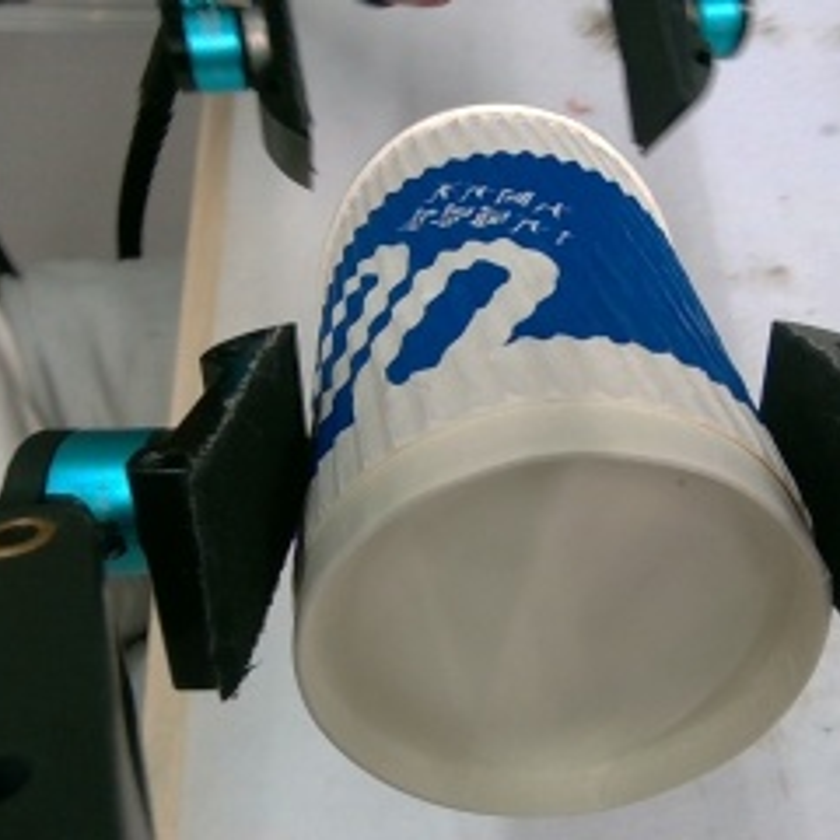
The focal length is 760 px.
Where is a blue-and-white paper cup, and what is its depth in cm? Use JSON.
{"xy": [561, 586], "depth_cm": 7.6}
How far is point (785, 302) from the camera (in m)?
0.281
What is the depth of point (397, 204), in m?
0.103
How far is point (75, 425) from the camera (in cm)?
34.6
